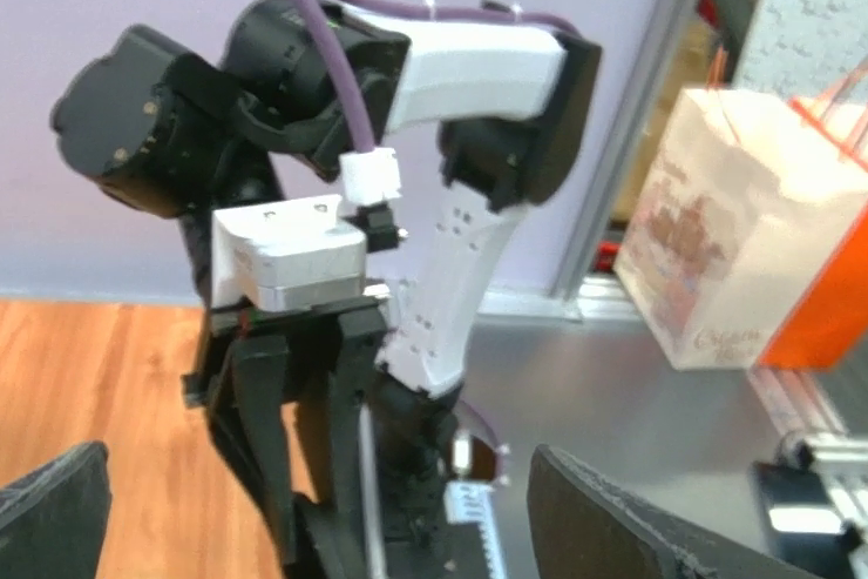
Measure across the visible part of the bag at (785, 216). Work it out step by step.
Physical size ~ 37.1 cm
Edge pixels: (703, 88), (860, 334)
Size in the image = sqrt((860 - 703)**2 + (334 - 88)**2) = 292 px
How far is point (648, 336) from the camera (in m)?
1.002
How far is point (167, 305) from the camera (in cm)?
98.5
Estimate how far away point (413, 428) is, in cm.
72.0
